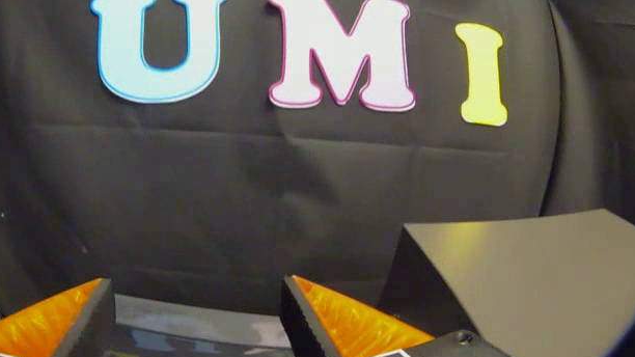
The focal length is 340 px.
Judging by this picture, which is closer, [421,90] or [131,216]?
[131,216]

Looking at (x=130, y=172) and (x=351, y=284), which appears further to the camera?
(x=351, y=284)

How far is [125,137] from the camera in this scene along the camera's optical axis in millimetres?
669

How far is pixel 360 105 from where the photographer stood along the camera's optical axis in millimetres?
771

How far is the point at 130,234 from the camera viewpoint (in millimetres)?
709

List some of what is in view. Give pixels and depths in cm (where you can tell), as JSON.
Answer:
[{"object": "black cloth wall", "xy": [193, 182], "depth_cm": 72.2}, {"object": "dark grey box", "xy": [525, 275]}]

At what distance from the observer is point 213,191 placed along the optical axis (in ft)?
2.411

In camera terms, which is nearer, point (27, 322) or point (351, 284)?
point (27, 322)

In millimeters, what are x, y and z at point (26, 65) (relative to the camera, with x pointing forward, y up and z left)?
(558, 320, 687)

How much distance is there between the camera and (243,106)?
0.715 meters

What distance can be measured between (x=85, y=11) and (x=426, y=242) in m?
0.873

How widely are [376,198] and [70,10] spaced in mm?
926

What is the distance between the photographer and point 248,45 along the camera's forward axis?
689mm

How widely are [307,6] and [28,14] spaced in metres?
0.723

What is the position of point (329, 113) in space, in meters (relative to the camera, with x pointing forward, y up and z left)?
(0.758, 0.164, -0.031)

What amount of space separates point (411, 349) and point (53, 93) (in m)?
0.867

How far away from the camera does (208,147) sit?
0.716m

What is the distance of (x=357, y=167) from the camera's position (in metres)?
0.795
